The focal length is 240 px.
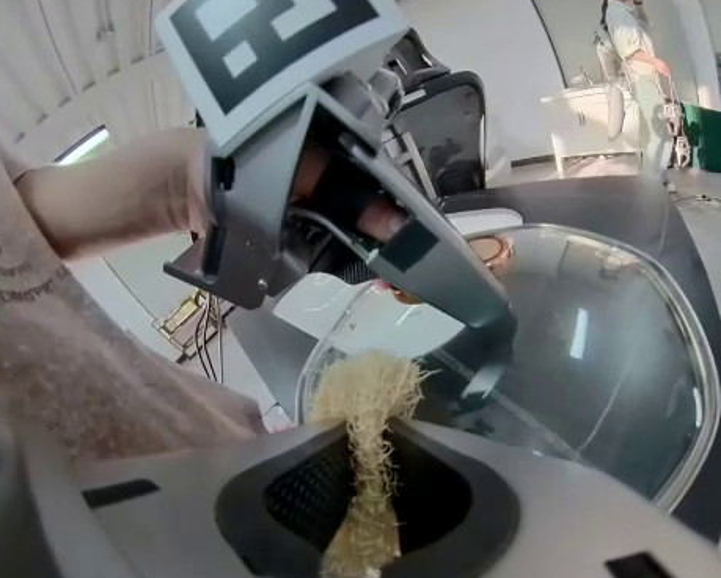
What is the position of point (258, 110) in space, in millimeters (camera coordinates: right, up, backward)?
(-35, 61, -68)

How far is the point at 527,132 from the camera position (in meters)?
2.165

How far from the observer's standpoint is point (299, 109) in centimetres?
6.9

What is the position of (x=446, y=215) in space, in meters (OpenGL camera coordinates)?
(0.147, 0.128, -0.384)

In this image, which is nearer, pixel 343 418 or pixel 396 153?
pixel 343 418

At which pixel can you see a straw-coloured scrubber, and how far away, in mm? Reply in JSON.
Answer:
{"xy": [368, 401], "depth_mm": 72}

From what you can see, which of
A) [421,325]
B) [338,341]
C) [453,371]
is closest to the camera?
[453,371]

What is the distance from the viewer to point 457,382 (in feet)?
0.471

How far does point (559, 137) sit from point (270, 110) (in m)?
3.042

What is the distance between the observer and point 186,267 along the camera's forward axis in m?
0.128

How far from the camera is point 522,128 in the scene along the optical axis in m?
2.164

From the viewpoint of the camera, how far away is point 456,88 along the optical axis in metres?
0.503

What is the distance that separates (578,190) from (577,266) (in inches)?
7.32

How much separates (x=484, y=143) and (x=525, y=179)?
2201 mm

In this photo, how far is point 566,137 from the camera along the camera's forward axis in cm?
167.9

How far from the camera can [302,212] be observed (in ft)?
0.350

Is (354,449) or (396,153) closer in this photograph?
(354,449)

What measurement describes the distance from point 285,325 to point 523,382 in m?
0.332
